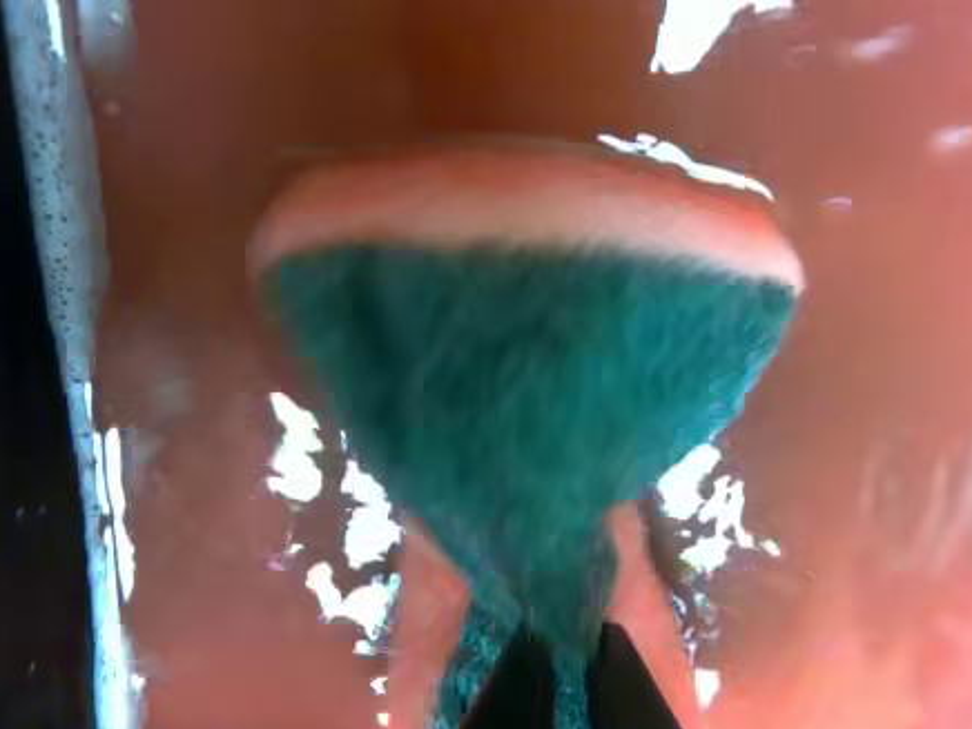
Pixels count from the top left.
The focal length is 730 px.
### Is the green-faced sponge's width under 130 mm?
Yes

